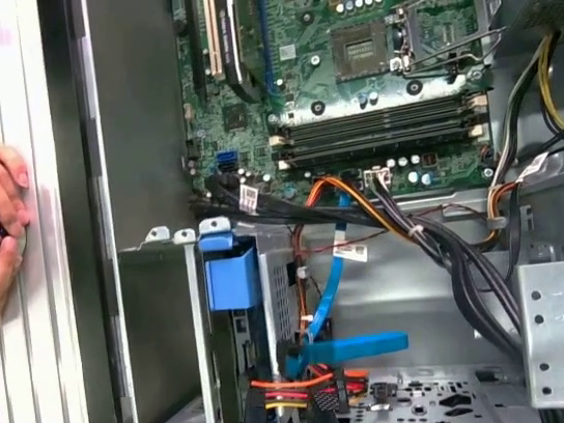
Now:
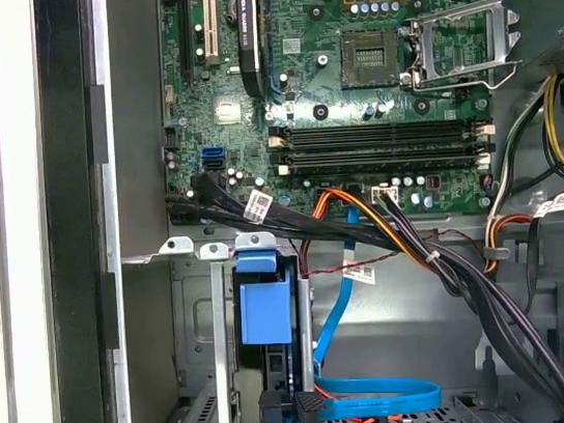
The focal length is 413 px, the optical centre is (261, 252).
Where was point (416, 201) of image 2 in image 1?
[413, 180]
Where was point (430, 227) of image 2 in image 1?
[435, 204]
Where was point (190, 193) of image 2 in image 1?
[208, 194]
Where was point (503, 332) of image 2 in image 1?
[469, 299]
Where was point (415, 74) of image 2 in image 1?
[404, 57]
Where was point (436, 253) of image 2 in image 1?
[419, 227]
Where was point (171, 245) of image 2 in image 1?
[154, 234]
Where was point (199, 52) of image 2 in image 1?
[207, 72]
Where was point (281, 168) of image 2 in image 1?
[280, 163]
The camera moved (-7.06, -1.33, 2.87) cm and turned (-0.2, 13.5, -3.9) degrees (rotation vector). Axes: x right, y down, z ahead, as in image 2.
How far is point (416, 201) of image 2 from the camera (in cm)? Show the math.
Same point in image 1: (413, 180)
Lens distortion: small
Without the rotation = (413, 180) rotated by (0.2, -13.5, 3.9) degrees = (314, 189)
Disparity in x = 314 − 416 = -102 px
Pixels from centre = 314 − 261 = 53 px
Depth = (focal length × move right − pixels from centre × move ahead) / disparity = (413 × (-7.06) − 53 × 2.87) / (-102) = (-2915.78 − 152.11) / (-102) = -3067.89 / (-102) = 30.1 cm
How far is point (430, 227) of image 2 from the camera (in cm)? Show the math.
Same point in image 1: (435, 204)
Lens distortion: small
Without the rotation = (435, 204) rotated by (0.2, -13.5, 3.9) degrees = (332, 214)
Disparity in x = 332 − 430 = -98 px
Pixels from centre = 332 − 261 = 71 px
Depth = (focal length × move right − pixels from centre × move ahead) / disparity = (413 × (-7.06) − 71 × 2.87) / (-98) = (-2915.78 − 203.77) / (-98) = -3119.55 / (-98) = 31.8 cm
